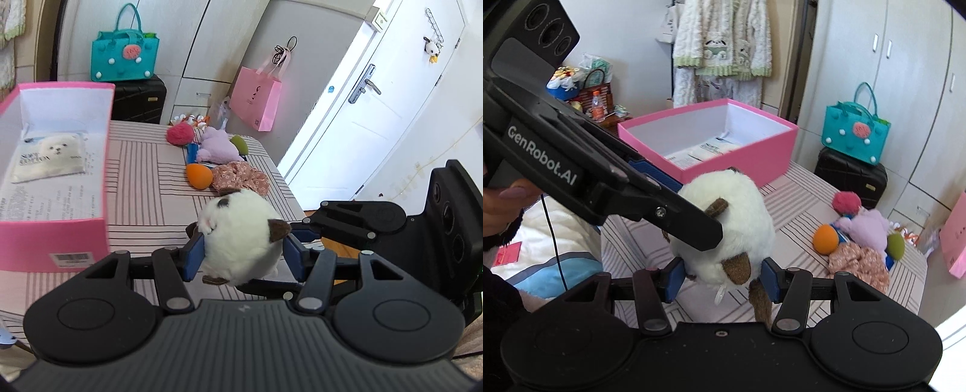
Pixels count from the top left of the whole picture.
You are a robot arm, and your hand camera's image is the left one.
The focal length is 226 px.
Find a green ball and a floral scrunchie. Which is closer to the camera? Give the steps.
Green ball: pixel (240, 145), depth ≈ 48.9 cm
Floral scrunchie: pixel (242, 178), depth ≈ 40.6 cm
Comparison: 40.6 < 48.9
Closer: floral scrunchie
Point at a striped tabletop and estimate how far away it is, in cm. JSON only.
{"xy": [145, 169], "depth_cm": 36.6}
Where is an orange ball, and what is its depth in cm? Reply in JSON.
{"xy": [198, 176], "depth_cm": 37.1}
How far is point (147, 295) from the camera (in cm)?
22.5
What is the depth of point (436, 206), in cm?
12.0
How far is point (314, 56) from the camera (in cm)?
83.1
